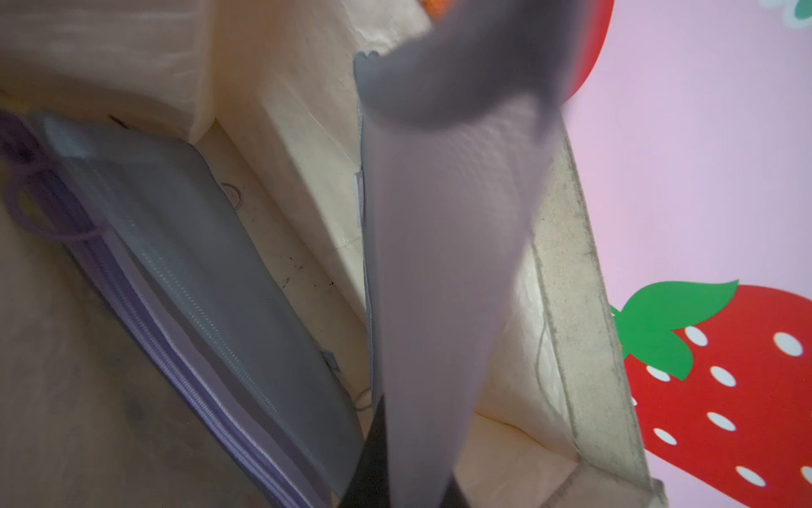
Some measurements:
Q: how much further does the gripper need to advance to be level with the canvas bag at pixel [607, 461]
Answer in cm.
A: 2.2
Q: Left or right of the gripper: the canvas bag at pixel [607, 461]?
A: right
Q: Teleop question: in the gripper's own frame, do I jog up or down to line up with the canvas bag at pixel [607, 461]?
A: down
